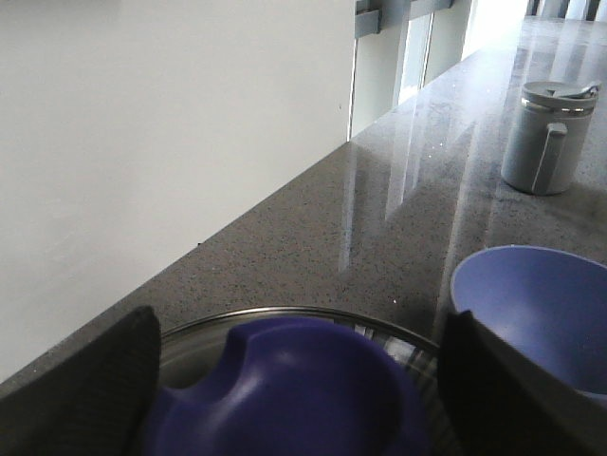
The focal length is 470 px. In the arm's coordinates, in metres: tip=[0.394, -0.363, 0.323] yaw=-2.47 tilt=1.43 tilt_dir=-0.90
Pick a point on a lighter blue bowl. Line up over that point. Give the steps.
Lighter blue bowl: pixel (541, 296)
Going straight down, the gripper lands at: (302, 369)
Error right in the picture ~ 0.200 m
Error up in the picture ~ 0.223 m
Picture right, in the arm's axes = (cos(yaw), sin(yaw)) = (cos(-2.47), sin(-2.47)) = (-0.783, -0.622)
Picture up, in the arm's axes = (-sin(yaw), cos(yaw)) = (0.622, -0.783)
Move = error right * picture right + error up * picture up = 0.200 * (-0.783, -0.622) + 0.223 * (0.622, -0.783) = (-0.018, -0.299) m
Goal = tip + move = (0.394, -0.363) + (-0.018, -0.299) = (0.376, -0.662) m
Length of the move = sqrt((-0.018)**2 + (-0.299)**2) = 0.300 m
Lined up to begin with (within 0.02 m)? 0.300 >= 0.02, so no
